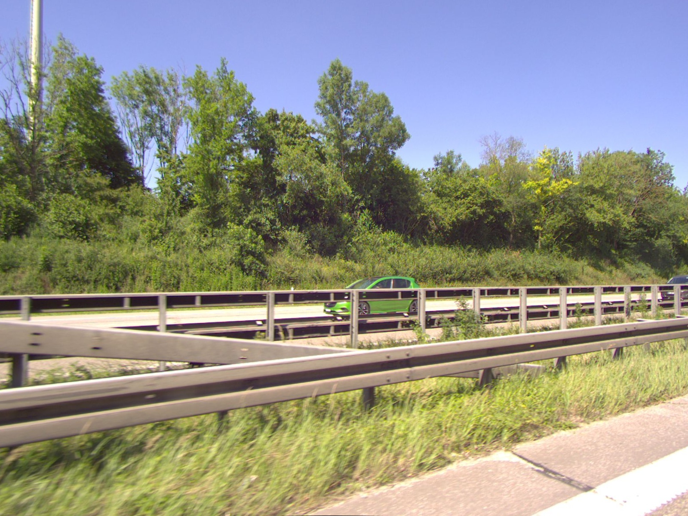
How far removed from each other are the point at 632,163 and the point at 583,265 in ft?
45.7

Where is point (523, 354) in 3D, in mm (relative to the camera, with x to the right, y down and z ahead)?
(1990, 1037, 4748)

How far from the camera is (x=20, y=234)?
72.6 ft

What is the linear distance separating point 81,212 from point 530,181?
44.1 meters

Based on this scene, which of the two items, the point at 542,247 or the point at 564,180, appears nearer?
the point at 542,247

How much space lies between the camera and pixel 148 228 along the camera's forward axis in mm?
27109

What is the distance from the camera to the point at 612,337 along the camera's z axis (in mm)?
5677

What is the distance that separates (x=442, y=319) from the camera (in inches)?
280

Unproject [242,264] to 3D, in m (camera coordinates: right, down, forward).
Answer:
(-6.55, 0.40, 27.05)

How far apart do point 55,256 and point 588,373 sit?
24.3 meters

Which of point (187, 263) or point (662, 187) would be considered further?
point (662, 187)

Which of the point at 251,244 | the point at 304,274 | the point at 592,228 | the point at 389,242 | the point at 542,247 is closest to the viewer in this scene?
the point at 251,244

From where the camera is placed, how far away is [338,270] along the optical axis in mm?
30565

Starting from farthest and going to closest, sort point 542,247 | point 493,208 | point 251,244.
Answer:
point 542,247, point 493,208, point 251,244

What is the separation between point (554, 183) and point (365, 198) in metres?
25.6

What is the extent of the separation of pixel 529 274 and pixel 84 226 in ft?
123

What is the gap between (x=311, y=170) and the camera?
101 ft

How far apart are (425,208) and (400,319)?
3600 cm

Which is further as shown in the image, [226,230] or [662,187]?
[662,187]

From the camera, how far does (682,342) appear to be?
269 inches

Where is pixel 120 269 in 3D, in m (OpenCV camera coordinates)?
(-12.49, 0.60, 23.29)

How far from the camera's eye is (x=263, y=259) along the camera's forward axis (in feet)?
93.1

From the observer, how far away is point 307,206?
3451 cm
